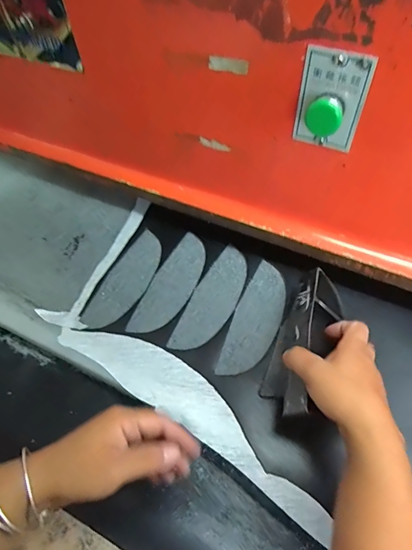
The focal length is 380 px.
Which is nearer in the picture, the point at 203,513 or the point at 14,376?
the point at 203,513

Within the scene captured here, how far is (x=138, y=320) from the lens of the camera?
19.86 inches

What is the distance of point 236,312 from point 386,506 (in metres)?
0.275

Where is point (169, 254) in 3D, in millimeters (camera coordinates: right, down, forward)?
(-55, -31, 564)

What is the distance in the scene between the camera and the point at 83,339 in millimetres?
491

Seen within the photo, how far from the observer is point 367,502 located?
0.288 metres

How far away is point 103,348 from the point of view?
18.97 inches

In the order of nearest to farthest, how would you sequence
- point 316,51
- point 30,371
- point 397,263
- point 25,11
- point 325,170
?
point 316,51, point 397,263, point 30,371, point 325,170, point 25,11

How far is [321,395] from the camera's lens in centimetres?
34.0

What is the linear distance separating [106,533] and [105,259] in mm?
343

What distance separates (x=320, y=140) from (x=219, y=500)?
0.403 meters

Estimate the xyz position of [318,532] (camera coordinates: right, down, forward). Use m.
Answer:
(0.111, 0.254, 0.361)

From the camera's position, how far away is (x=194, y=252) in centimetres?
56.2

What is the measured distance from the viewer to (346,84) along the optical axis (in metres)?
0.342

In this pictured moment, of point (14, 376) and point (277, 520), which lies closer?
point (277, 520)

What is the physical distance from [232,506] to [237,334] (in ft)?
0.640

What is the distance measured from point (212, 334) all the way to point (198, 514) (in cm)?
20.5

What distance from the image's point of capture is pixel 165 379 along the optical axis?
17.92 inches

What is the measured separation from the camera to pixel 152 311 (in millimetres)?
513

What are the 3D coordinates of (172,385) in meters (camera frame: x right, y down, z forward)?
(-0.040, 0.134, 0.451)

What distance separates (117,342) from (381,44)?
0.412 m

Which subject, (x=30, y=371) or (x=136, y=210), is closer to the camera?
(x=30, y=371)

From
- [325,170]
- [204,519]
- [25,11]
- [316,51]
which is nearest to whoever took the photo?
[316,51]
